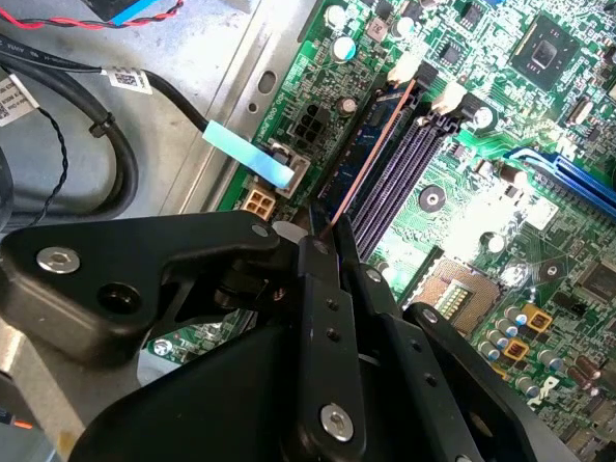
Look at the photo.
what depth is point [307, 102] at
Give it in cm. 16.1 cm
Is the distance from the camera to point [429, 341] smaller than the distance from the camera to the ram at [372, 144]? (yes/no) yes
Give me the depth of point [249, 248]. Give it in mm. 102 mm
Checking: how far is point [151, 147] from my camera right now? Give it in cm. 17.4 cm
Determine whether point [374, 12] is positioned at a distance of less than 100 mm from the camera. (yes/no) no
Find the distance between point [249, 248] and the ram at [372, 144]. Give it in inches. 2.6 in
